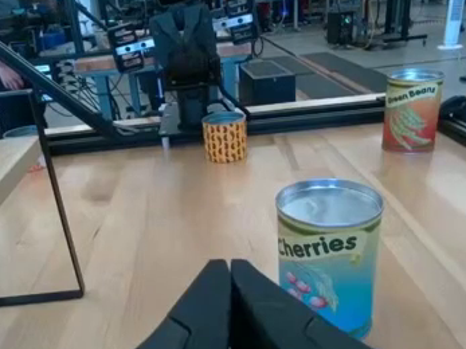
What's the biggest dimension of the orange can at 412,97?
Answer:
10.9 centimetres
Is the orange can at 412,97 more than 3 centimetres in width? Answer yes or no.
Answer:
yes
whats closer to the camera the orange can at 412,97 or the silver-topped can at 329,207
Answer:
the silver-topped can
